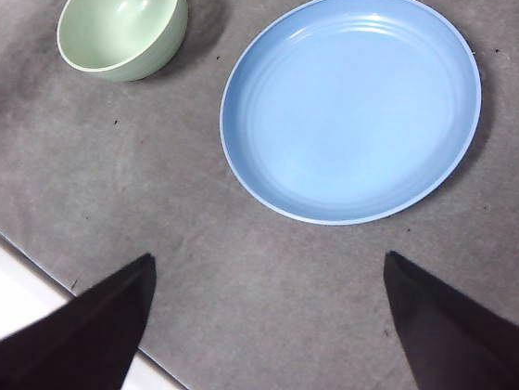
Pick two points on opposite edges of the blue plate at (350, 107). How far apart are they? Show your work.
True span ~ 19.9 cm
Edge pixels: (221, 108), (479, 108)
Apparent span = 479 - 221 = 258 px
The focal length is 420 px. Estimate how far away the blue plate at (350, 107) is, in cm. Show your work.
Depth = focal length * true span / apparent span = 420 * 19.9 / 258 = 32.4 cm
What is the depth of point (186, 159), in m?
0.382
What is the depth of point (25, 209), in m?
0.421
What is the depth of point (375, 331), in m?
0.285
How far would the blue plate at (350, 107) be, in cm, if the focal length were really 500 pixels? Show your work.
Depth = focal length * true span / apparent span = 500 * 19.9 / 258 = 38.6 cm
